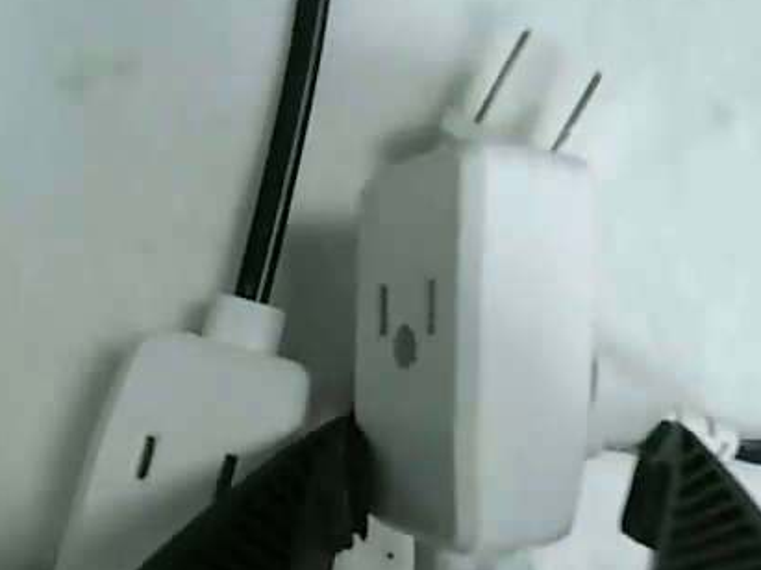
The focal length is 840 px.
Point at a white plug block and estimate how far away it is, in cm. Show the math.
Location: (478, 232)
Opposite edges: (471, 552), (477, 143)
Size in the image = sqrt((477 - 471)^2 + (552 - 143)^2) = 409 px
Actual size ≈ 5.9 cm
Distance from the camera = focal length * actual size / size in the image = 840 * 5.9 / 409 = 12.1 cm
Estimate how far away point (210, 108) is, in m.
0.149
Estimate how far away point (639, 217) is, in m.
0.154
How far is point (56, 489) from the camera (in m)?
0.155
